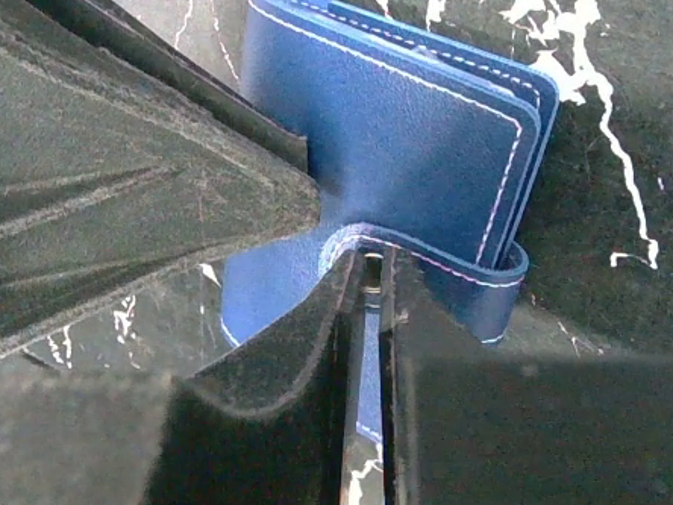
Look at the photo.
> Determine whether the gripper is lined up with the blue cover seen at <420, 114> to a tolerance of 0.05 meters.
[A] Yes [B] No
A
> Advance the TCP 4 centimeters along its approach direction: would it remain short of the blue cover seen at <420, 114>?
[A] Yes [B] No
B
